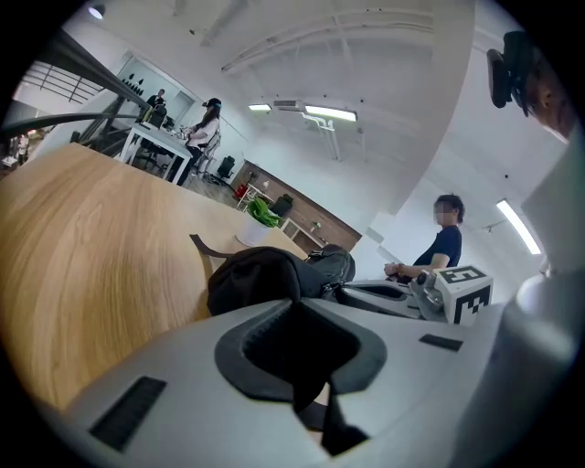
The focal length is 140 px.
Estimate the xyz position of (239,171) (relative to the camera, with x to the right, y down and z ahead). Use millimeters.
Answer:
(-2174, -2499, 5169)

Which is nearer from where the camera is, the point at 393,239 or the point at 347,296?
the point at 347,296

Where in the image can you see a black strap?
(323, 413)

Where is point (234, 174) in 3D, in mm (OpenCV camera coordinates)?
(-2570, -2558, 5519)

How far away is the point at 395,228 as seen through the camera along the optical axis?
247.9 centimetres

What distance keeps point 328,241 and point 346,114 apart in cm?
268.5

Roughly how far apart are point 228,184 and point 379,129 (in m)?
5.551

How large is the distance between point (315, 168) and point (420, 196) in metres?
2.702

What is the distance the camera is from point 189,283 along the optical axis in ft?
0.621

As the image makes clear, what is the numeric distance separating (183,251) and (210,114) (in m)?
2.438

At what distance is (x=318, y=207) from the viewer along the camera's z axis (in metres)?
3.514

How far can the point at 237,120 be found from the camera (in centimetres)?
425.3

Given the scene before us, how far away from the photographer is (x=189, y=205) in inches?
15.88

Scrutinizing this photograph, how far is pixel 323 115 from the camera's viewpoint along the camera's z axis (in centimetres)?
238.1

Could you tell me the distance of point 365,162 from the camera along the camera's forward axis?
3074mm

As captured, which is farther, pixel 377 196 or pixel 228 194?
pixel 228 194

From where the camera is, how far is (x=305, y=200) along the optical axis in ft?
12.141

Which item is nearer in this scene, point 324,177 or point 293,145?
point 324,177
